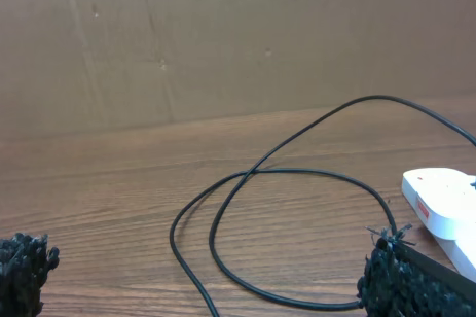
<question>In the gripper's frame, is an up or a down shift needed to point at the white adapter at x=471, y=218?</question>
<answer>down</answer>
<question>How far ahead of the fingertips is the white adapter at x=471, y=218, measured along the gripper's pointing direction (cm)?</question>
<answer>13.9 cm</answer>
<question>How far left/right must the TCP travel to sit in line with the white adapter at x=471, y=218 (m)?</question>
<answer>0.205 m to the right</answer>
